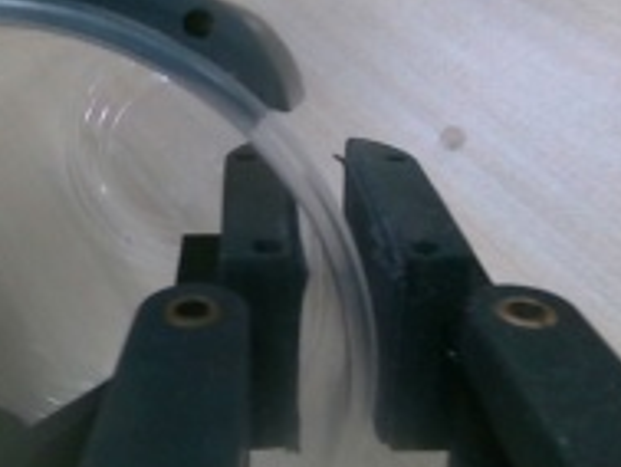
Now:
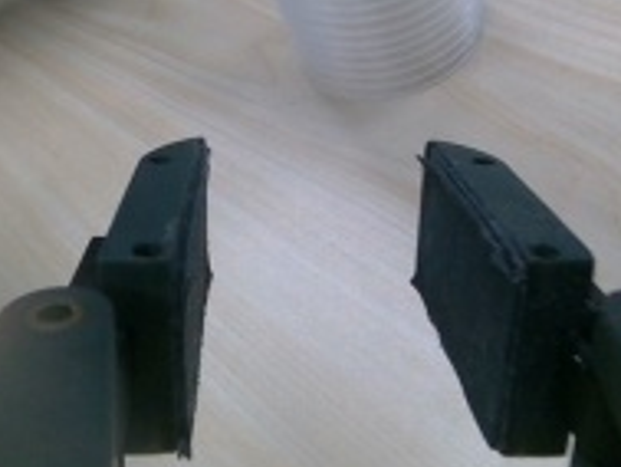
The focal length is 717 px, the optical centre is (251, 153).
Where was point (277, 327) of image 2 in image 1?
[617, 172]
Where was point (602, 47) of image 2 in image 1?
out of view
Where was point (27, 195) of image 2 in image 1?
[249, 2]
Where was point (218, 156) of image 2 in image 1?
out of view
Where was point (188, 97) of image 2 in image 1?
out of view
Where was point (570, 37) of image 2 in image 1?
out of view
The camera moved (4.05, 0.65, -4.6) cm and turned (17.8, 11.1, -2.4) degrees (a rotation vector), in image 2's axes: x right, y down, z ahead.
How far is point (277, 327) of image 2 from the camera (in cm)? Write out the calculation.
In image 1: (617, 172)
Lens distortion: small
With the camera's turn undone = (617, 172) rotated by (-17.8, -11.1, 2.4) degrees = (465, 407)
Disparity in x = 465 - 277 = 188 px
Pixels from centre = 465 - 251 = 214 px
Depth = (focal length * move right - pixels from centre * move ahead) / disparity = (717 * 4.05 - 214 * (-4.6)) / 188 = (2903.85 - (-984.4)) / 188 = 3888.25 / 188 = 20.7 cm
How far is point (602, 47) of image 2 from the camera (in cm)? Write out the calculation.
In image 1: out of view, so can't triangulate
Depth by eye: about 23.1 cm
